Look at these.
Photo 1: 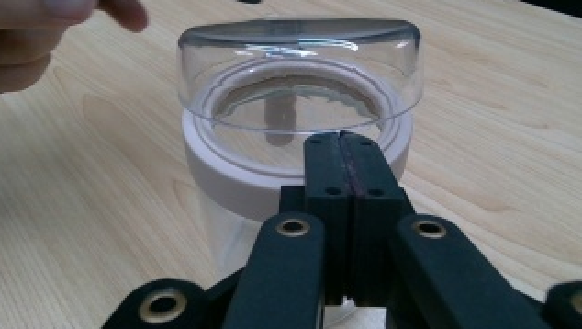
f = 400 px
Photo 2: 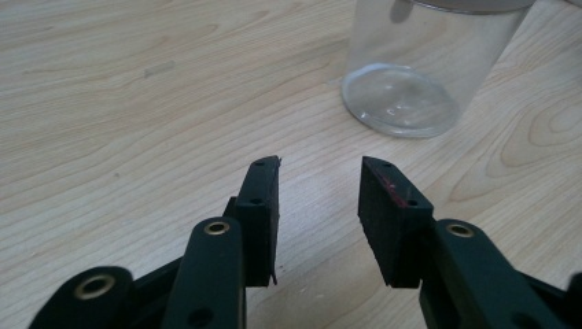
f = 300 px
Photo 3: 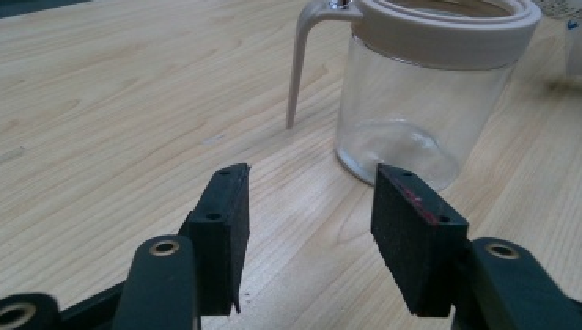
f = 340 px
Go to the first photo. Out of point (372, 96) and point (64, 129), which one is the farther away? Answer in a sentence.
Point (64, 129) is farther.
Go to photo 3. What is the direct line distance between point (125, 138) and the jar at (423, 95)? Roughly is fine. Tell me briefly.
~18 cm
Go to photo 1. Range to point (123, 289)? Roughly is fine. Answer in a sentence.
Its depth is about 19 cm.
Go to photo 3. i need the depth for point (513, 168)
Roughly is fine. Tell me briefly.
Roughly 22 cm.
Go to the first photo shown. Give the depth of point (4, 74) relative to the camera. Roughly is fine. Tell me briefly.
Somewhere near 18 cm.
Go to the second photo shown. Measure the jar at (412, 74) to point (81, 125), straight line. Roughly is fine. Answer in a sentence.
They're about 19 cm apart.
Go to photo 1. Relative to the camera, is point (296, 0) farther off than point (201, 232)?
Yes.
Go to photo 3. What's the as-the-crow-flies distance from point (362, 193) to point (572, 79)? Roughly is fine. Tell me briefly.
26 cm or so.
